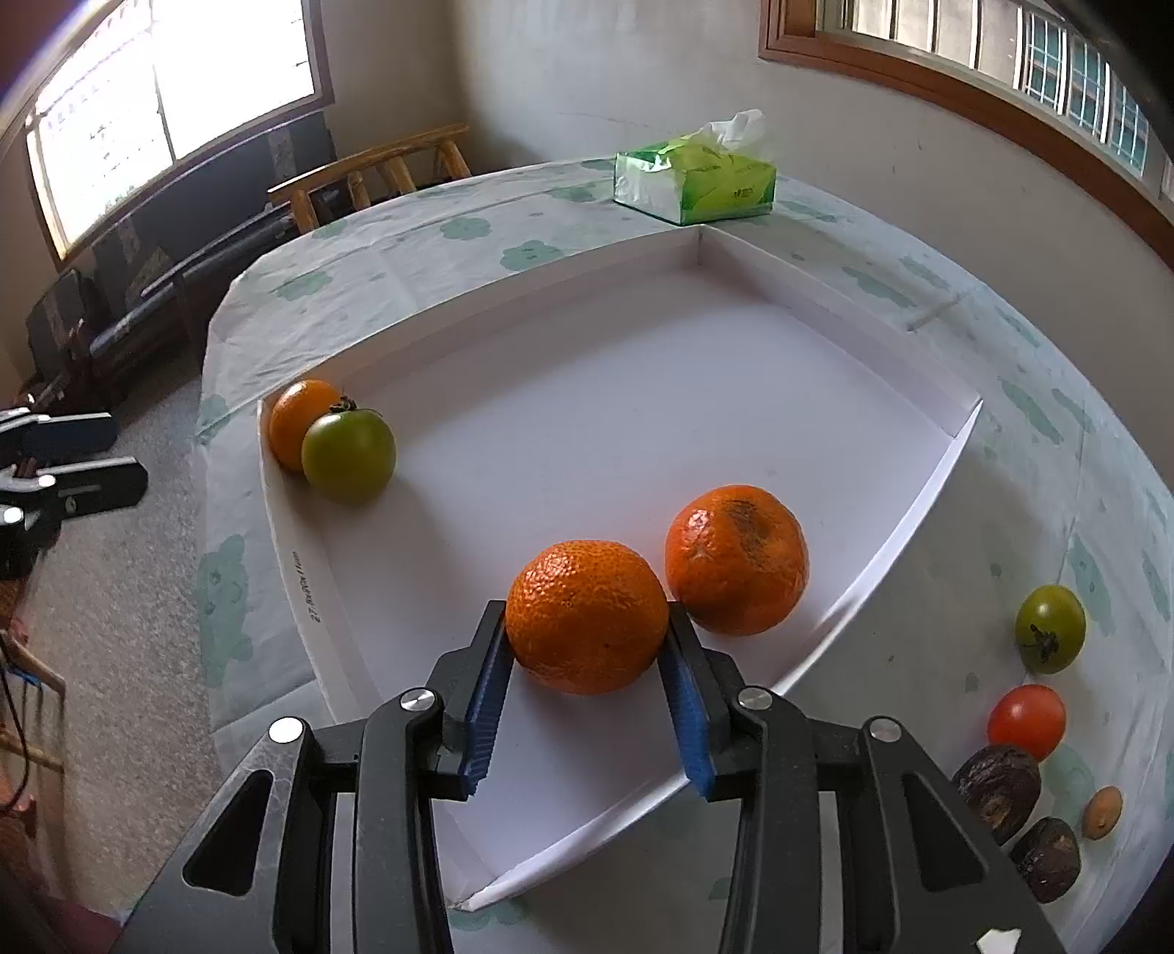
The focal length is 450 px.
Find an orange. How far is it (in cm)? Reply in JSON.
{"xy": [585, 607], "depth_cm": 9.6}
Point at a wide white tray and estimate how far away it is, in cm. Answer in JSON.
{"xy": [585, 392], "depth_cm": 19.3}
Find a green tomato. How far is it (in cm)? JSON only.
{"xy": [348, 448], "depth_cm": 14.0}
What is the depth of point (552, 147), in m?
1.302
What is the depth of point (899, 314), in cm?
25.3
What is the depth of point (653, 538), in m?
0.151
